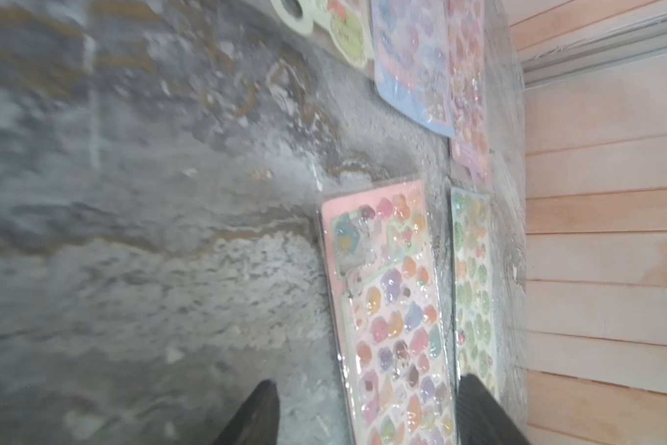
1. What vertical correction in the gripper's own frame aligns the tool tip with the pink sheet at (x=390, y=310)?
2.8 centimeters down
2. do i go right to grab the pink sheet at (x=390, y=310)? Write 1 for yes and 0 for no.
1
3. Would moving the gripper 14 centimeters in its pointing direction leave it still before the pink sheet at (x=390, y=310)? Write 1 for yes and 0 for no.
0
